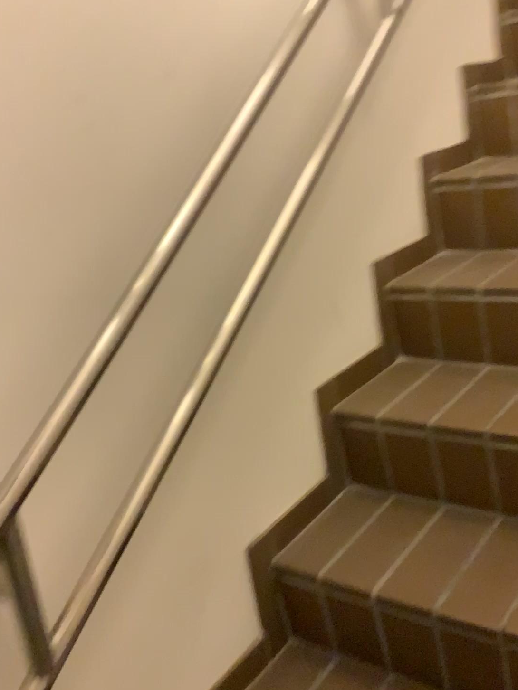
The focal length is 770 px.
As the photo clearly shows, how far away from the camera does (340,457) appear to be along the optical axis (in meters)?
1.55

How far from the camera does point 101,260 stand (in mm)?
1040

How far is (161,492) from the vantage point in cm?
117

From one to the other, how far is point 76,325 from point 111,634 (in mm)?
451

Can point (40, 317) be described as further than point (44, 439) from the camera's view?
Yes

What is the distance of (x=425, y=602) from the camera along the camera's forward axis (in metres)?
1.20

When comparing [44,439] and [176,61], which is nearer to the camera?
[44,439]

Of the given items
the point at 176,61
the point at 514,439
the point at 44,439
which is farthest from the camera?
the point at 514,439

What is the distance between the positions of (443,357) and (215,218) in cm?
67

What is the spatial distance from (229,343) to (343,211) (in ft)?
1.61

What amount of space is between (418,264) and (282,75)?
0.61 meters

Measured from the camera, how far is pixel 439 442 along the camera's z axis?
1.40 m

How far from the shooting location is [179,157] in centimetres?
114

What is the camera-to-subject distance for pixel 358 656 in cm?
136

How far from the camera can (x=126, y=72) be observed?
105 centimetres

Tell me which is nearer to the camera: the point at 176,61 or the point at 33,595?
the point at 33,595

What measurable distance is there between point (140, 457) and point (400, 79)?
1059 millimetres

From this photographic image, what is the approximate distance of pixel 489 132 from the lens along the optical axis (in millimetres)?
1956

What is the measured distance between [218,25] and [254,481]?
2.49ft

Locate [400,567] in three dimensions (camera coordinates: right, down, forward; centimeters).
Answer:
(24, 37, 129)

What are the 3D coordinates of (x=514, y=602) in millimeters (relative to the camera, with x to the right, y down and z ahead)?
(385, 389, 1153)

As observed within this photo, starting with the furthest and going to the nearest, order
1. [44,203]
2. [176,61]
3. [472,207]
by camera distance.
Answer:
[472,207] > [176,61] > [44,203]

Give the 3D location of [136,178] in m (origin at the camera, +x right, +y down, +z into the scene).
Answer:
(-0.17, -0.23, 1.08)
